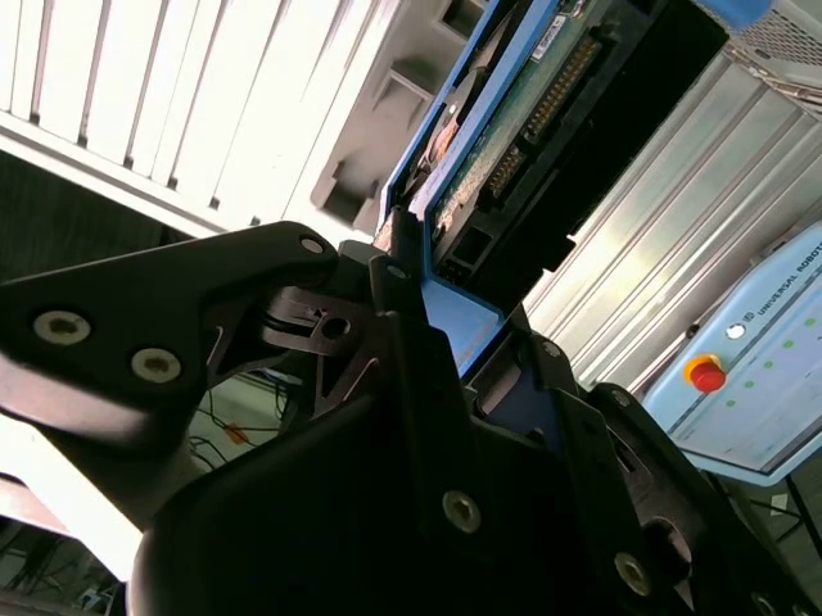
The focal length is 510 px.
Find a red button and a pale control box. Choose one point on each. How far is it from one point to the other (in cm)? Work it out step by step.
Red button: at (704, 374), depth ≈ 48.0 cm
Pale control box: at (763, 384), depth ≈ 51.6 cm
Gap in the image plane ≈ 8.4 cm
Depth gap = 51.6 − 48.0 = 3.6 cm
Straight-line distance = √(gap in the image plane² + depth gap²) = √(8.4² + 3.6²) = 9.1 cm
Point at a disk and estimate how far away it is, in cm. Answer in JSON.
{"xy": [565, 122], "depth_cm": 11.4}
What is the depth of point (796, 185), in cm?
43.7
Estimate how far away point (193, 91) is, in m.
0.413
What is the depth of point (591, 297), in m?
0.504
